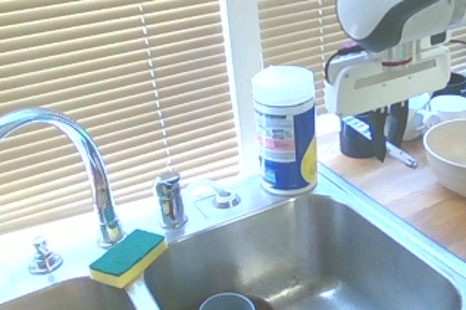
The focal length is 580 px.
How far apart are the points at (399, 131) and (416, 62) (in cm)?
11.0
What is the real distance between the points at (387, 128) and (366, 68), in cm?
11.6
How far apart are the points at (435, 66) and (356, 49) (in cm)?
13.7
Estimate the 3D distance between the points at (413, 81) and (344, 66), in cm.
12.1
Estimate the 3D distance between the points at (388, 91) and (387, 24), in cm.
21.8
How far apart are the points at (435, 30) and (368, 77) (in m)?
0.15
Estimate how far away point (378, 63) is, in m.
0.79
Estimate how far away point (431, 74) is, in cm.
84.6
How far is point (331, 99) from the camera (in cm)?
79.6
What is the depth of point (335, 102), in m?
0.79
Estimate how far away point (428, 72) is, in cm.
84.2
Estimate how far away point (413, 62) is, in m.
0.82
